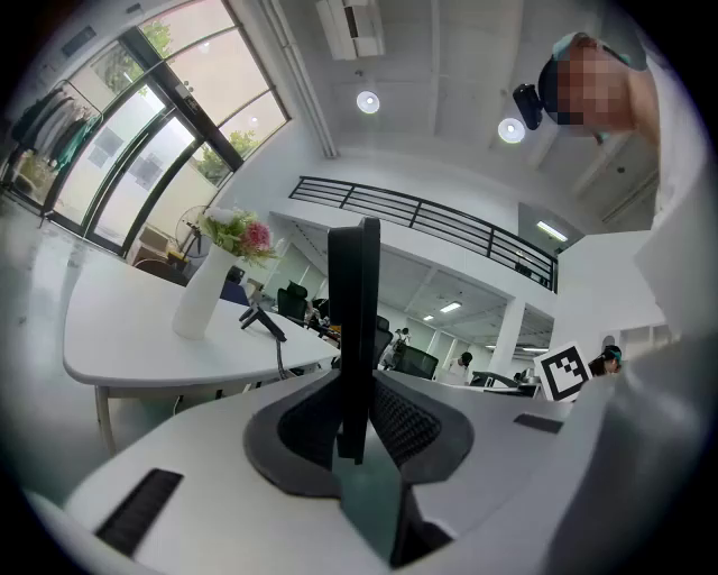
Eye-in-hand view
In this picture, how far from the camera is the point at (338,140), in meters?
3.83 m

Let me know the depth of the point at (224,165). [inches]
94 in

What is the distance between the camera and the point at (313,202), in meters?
3.38 m

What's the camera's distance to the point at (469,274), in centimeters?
243 cm

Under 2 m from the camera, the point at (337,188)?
no

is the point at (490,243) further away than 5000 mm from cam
no

